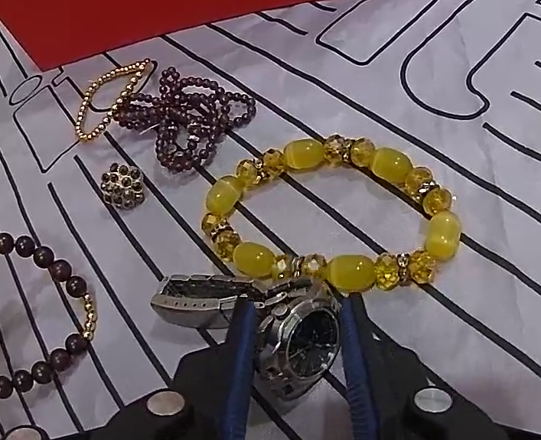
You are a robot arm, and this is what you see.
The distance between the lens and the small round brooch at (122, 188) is 0.178 m.
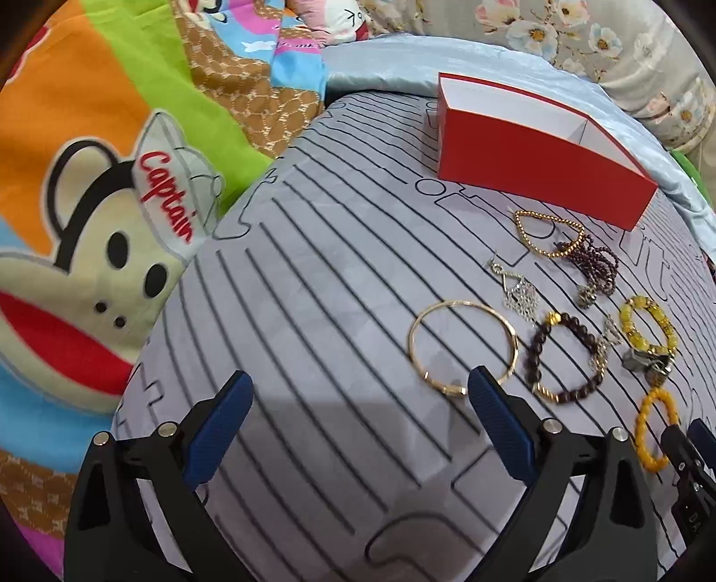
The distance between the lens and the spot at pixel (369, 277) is 0.161 m.
